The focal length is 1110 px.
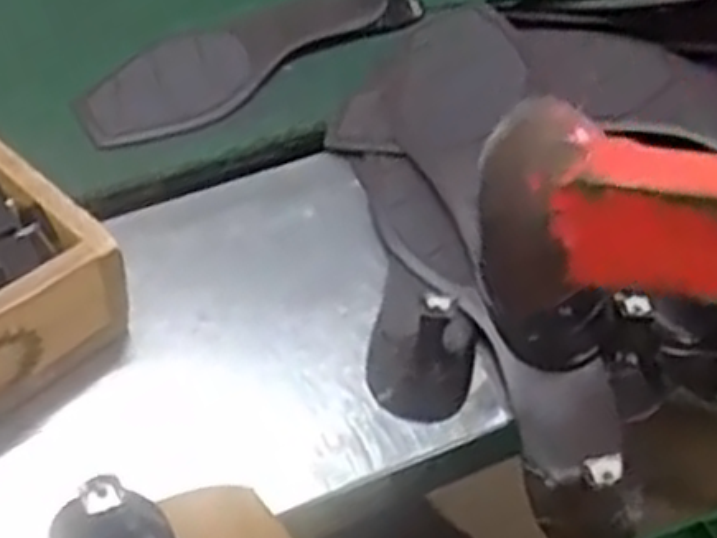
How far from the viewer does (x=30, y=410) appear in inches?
19.25

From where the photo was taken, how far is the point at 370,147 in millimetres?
628

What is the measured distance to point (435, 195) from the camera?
0.59 metres

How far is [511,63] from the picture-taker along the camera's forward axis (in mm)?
624

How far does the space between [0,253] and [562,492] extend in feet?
0.90

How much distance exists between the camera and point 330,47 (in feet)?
2.32

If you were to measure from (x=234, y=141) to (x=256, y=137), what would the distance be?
1.3cm

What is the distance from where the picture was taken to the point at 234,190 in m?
0.63

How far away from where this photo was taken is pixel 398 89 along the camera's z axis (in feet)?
2.15

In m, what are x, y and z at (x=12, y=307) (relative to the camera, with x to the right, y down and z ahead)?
(-0.149, 0.017, 0.463)

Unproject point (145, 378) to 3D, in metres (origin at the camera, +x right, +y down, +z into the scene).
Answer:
(-0.105, 0.054, 0.538)

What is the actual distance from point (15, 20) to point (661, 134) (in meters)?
0.41

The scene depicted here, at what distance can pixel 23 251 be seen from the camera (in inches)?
19.20

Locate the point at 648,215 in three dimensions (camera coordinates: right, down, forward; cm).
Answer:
(4.2, -0.8, 17.2)

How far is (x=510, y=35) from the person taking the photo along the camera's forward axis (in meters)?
0.64

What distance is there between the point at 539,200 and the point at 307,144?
1.522 feet
